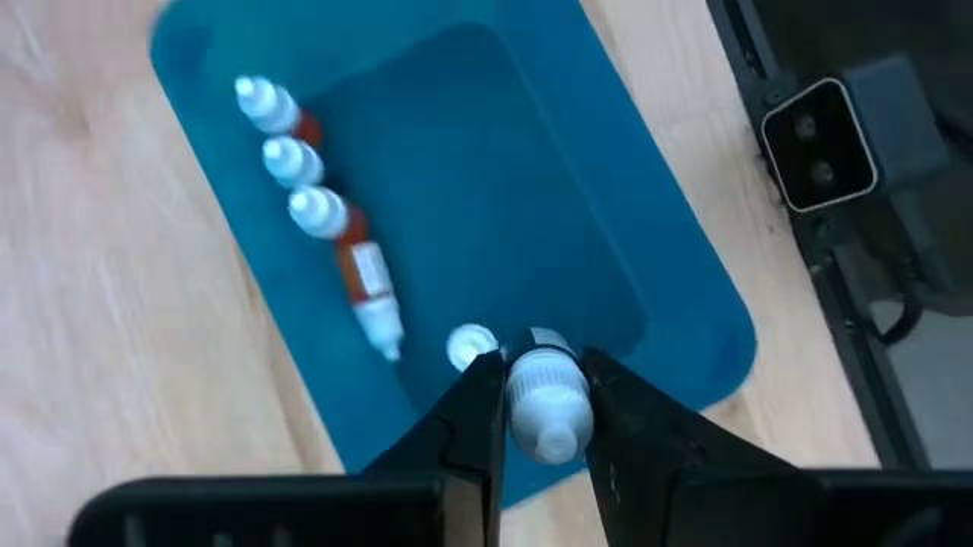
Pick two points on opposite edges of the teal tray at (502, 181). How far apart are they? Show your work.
Actual span ≈ 17.6 cm
Opposite edges: (264, 289), (635, 111)
Span in pixels = √((635 - 264)² + (289 - 111)²) = 411 px
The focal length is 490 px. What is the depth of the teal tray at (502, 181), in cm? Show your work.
Distance = focal length × actual span / span in pixels = 490 × 17.6 / 411 = 21.0 cm
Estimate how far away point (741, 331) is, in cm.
20.1
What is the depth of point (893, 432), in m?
0.205
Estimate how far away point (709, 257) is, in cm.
20.3
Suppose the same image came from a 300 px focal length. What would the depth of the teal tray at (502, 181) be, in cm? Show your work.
Distance = focal length × actual span / span in pixels = 300 × 17.6 / 411 = 12.8 cm
